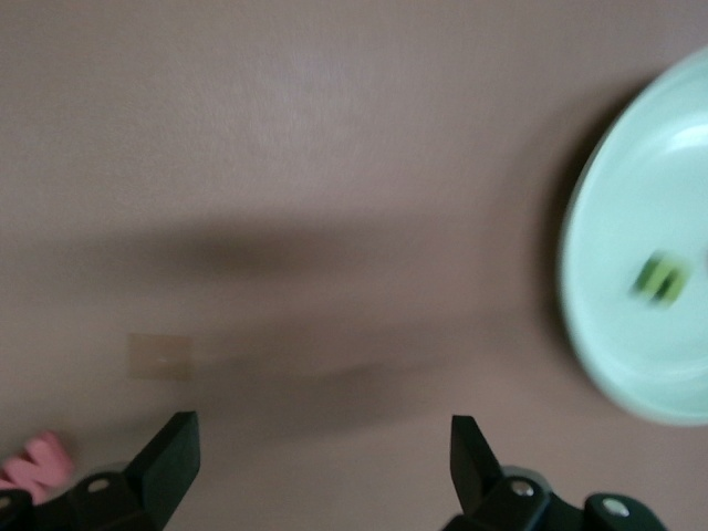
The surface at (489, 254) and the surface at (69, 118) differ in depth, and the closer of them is the surface at (69, 118).
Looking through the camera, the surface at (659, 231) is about 23.5 cm away.
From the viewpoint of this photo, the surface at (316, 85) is 19.8 cm away.
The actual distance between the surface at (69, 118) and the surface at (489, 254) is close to 20.8 cm.
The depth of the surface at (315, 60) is 19.6 cm.
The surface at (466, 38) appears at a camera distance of 20.4 cm.
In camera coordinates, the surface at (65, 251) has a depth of 19.4 cm.
